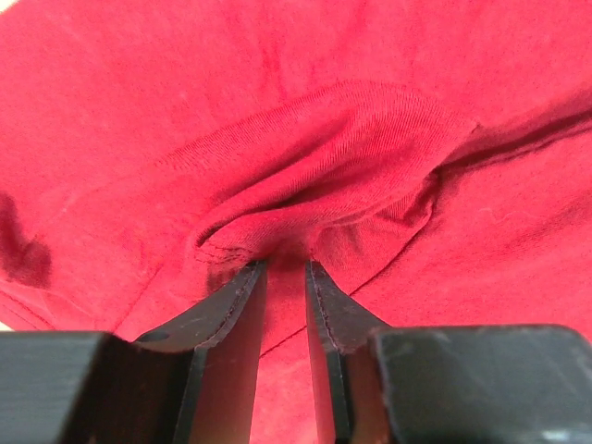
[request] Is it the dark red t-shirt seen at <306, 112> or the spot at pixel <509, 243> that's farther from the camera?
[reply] Farther: the spot at pixel <509, 243>
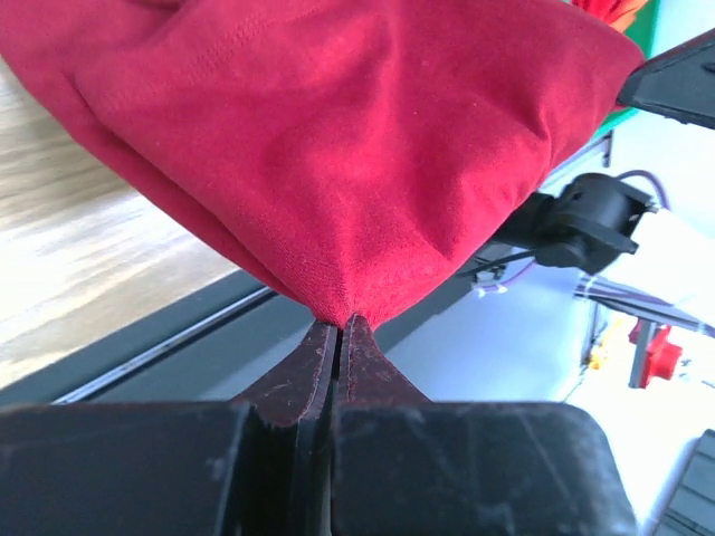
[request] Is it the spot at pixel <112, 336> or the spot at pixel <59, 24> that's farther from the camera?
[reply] Farther: the spot at pixel <112, 336>
